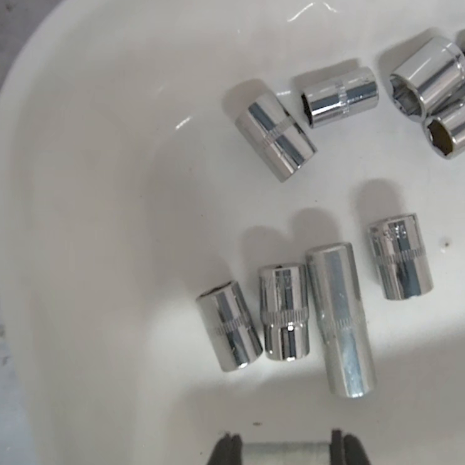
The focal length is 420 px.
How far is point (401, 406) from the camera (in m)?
0.155
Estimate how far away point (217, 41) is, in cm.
10.8
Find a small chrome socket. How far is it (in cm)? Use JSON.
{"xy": [339, 96], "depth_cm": 14.5}
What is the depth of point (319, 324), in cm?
14.8
